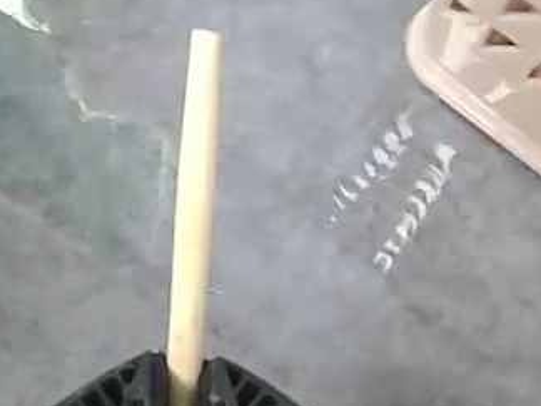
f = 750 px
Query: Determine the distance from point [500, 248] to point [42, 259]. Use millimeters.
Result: 138
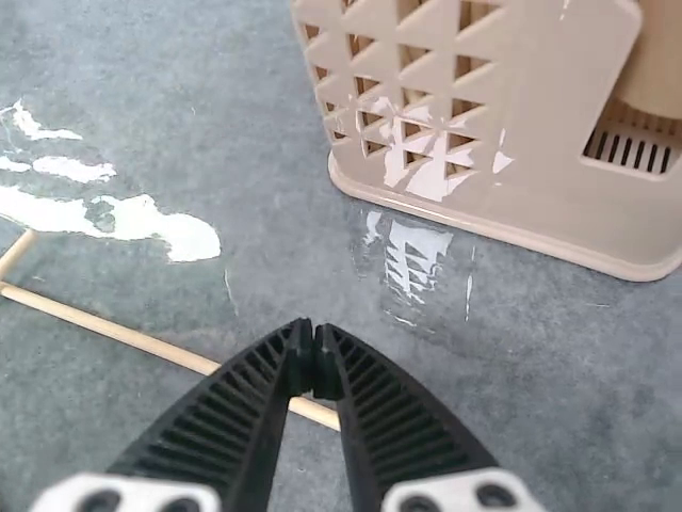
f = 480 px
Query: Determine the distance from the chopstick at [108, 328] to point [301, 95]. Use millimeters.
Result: 140
